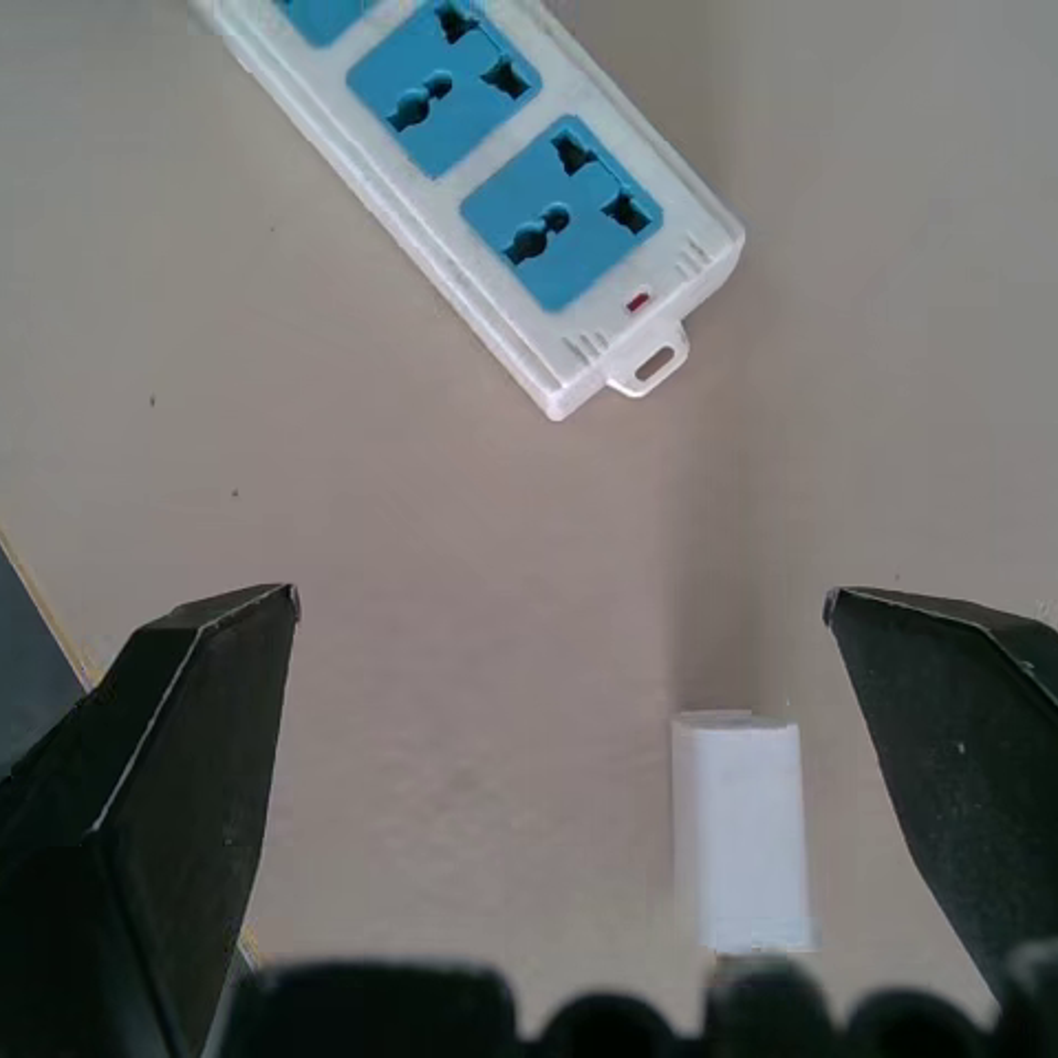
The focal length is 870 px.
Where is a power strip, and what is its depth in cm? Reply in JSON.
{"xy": [468, 120], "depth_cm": 20.2}
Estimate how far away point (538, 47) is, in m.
0.203
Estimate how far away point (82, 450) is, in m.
0.224
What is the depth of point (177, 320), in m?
0.227
